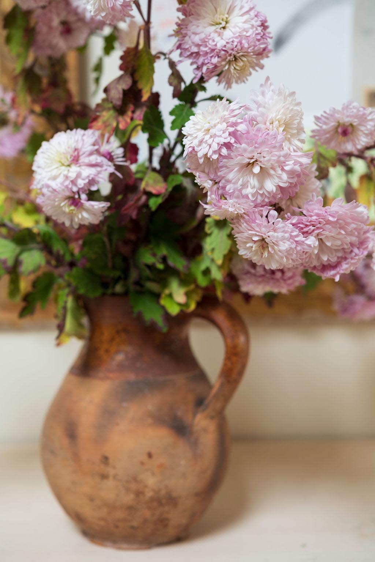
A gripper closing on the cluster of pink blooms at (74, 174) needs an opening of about 77 millimetres.
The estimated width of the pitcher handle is 24 millimetres.
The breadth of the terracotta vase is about 186 millimetres.
